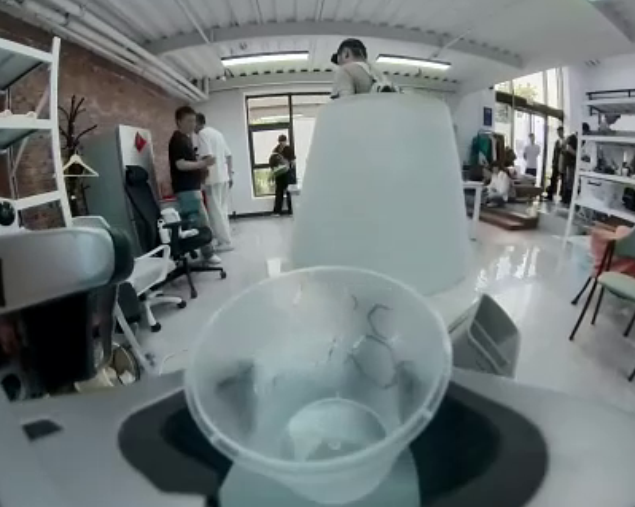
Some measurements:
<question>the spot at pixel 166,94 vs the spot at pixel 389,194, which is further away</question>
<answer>It's the spot at pixel 166,94.</answer>
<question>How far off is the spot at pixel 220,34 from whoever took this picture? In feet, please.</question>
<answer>It's roughly 7.6 feet from the lens.</answer>
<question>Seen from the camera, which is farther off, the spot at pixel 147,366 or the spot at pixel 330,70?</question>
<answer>The spot at pixel 330,70 is more distant.</answer>
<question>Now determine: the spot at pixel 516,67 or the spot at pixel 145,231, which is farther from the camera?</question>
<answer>The spot at pixel 516,67, by depth.</answer>
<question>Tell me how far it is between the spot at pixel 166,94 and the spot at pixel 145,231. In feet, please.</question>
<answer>Approximately 10.1 feet.</answer>
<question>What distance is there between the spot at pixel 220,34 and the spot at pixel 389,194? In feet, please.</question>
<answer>Best guess: 12.3 feet.</answer>
